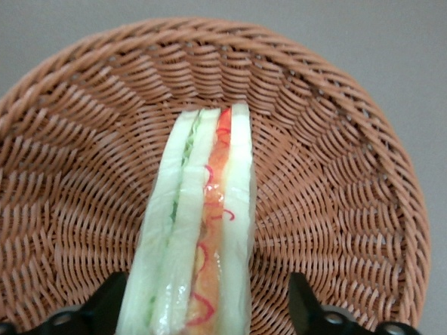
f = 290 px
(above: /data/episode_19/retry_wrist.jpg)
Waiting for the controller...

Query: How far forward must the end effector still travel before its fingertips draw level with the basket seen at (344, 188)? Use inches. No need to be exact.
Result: 2in.
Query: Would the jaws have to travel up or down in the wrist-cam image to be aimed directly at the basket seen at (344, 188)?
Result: Up.
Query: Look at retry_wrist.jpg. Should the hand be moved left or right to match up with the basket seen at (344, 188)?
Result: Right.
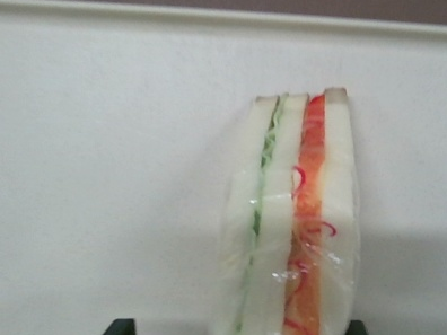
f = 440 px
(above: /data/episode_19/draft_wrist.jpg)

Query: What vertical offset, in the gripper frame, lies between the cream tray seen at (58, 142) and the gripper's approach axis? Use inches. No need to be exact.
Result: Up by 3in.
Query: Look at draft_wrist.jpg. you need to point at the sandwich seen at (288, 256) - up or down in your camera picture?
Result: Up.
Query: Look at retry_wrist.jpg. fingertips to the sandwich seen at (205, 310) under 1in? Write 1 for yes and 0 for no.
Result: 0
